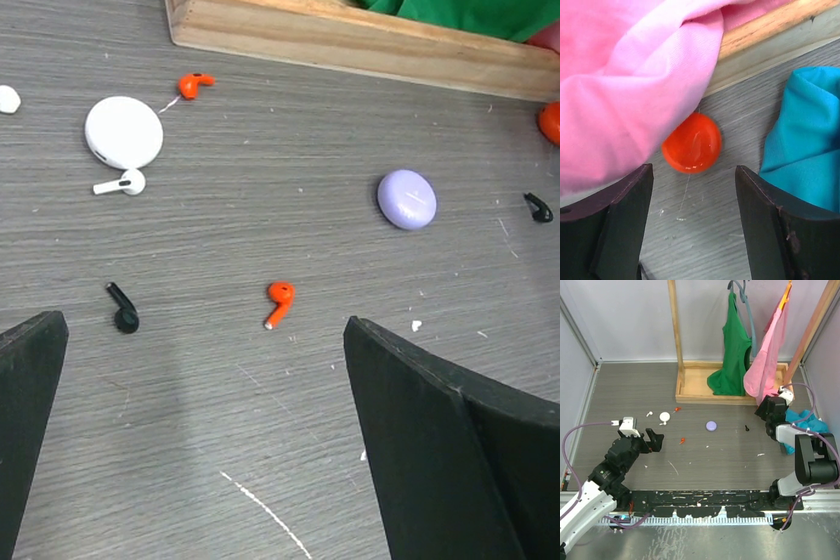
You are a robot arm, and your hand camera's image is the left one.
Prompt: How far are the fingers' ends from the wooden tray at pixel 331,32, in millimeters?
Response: Approx. 313 mm

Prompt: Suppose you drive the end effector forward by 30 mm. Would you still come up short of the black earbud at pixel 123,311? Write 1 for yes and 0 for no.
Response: 1

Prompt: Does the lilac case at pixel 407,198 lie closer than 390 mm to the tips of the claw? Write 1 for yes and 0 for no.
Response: 1

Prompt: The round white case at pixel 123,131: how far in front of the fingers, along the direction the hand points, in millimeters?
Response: Approx. 173 mm

